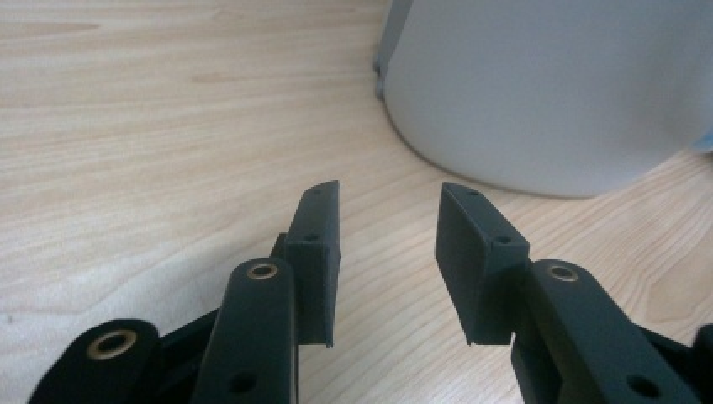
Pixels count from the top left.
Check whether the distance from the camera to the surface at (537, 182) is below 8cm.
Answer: no
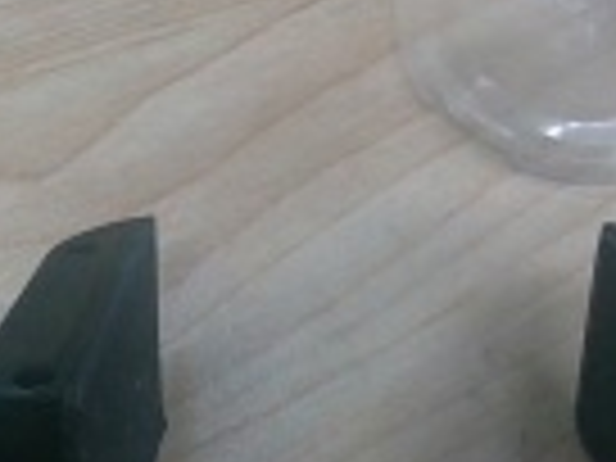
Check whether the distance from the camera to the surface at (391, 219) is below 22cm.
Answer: yes
